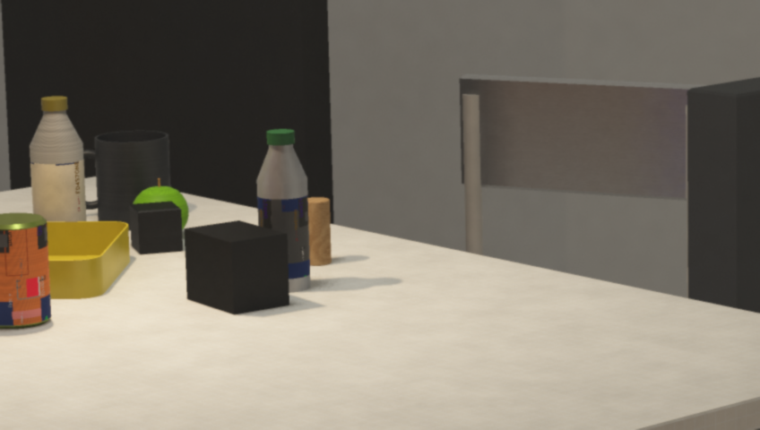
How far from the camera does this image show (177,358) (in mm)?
2812

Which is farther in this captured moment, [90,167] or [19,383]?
[90,167]

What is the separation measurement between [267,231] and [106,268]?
20.9 cm

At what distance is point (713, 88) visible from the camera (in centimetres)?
409.5

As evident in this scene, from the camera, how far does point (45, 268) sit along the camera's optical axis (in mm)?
2965

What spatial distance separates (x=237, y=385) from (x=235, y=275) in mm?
304

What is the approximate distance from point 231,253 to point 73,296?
21.2cm

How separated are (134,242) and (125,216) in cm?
12.4

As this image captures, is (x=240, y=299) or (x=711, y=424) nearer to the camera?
(x=711, y=424)

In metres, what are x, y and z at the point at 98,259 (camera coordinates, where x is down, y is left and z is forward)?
(0.048, 0.305, 3.096)

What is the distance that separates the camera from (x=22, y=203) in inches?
143.73

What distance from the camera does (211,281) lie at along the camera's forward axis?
302.5cm

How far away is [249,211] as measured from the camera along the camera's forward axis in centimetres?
355.8

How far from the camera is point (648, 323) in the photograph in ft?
9.539

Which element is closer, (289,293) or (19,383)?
(19,383)

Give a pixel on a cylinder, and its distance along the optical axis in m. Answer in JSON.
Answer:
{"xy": [319, 231], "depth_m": 3.220}

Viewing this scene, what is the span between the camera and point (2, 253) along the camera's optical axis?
9.636 ft

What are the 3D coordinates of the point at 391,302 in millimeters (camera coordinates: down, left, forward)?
(93, -12, 3035)
